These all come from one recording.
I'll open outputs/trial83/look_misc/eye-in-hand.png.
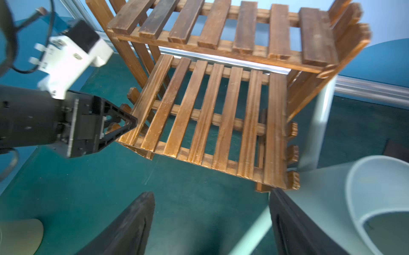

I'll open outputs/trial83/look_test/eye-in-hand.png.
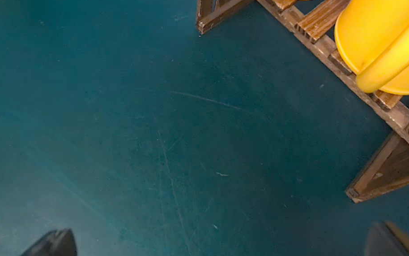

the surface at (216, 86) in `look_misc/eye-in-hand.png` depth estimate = 0.29 m
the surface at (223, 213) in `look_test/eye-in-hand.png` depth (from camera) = 0.36 m
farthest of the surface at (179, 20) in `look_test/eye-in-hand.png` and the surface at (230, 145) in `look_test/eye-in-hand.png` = the surface at (179, 20) in `look_test/eye-in-hand.png`
